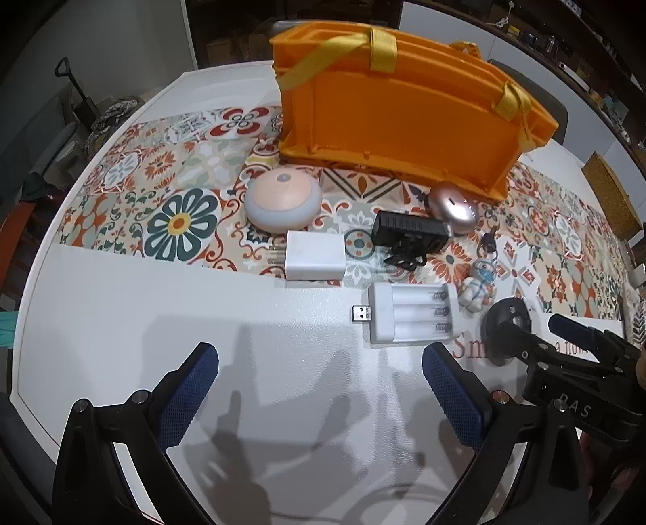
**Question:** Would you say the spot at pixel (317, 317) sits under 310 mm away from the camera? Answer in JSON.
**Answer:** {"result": true}

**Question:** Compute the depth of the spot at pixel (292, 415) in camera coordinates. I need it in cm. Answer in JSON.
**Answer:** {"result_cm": 16.2}

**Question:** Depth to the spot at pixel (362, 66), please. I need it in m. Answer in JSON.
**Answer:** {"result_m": 0.148}

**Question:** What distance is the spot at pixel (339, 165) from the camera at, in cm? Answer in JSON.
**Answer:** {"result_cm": 26.6}

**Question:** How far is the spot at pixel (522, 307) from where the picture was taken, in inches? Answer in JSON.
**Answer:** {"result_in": 6.8}

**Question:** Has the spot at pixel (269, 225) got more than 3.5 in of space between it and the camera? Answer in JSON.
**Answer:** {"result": true}

